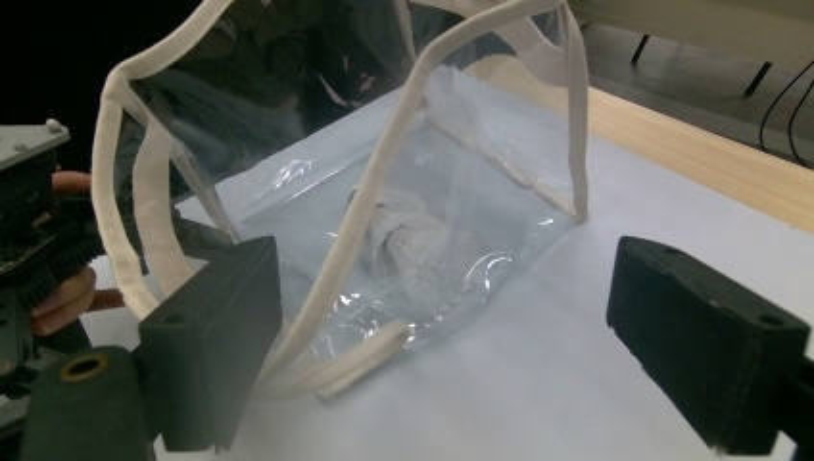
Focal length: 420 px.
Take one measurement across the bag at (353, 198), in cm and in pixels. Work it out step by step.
Actual span ~ 30.4 cm
Edge pixels: (95, 198), (586, 198)
Apparent span = 586 - 95 = 491 px
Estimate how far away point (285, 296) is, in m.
0.33
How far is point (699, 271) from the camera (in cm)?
7.9
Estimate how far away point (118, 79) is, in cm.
19.6
